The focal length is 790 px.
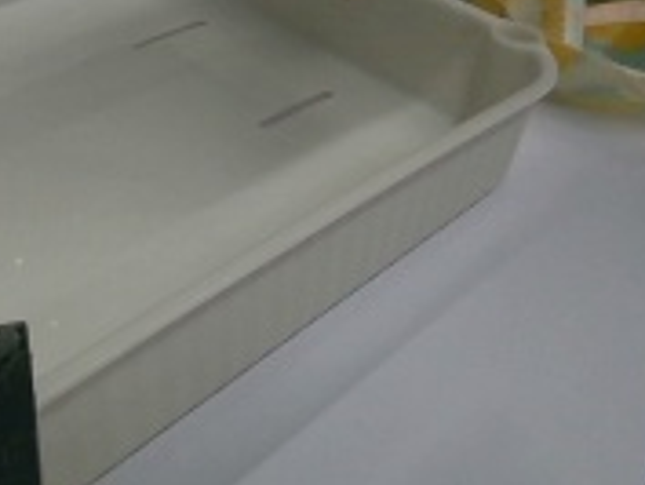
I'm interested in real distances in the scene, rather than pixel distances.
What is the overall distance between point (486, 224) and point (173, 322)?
12.1 centimetres

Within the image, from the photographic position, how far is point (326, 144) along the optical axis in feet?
0.84

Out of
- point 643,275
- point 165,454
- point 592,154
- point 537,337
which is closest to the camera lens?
point 165,454

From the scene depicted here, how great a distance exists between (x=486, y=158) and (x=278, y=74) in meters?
0.09

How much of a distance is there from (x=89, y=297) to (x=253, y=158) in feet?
0.24

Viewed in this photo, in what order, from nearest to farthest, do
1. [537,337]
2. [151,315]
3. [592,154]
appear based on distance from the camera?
[151,315]
[537,337]
[592,154]

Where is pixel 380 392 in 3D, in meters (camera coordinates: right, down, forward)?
(0.014, 0.036, 0.188)

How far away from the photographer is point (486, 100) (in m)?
0.25

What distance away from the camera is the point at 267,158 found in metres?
0.25

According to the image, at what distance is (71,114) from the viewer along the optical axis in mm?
252

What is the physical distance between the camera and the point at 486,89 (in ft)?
0.83

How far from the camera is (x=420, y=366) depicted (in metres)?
0.20

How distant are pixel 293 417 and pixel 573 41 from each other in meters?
0.17

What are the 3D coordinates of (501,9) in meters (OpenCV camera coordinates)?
(0.059, -0.077, 0.276)

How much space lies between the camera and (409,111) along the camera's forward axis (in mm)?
271

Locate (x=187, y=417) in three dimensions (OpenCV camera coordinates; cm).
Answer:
(-3.1, 4.0, 17.6)

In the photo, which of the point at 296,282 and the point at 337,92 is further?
the point at 337,92

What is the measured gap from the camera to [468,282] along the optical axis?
220 millimetres

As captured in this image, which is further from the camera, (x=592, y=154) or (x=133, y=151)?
(x=592, y=154)

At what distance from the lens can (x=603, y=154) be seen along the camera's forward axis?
0.27 metres

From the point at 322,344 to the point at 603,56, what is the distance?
0.16 m

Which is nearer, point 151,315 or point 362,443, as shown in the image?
point 151,315

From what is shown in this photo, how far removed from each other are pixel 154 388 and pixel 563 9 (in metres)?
0.20
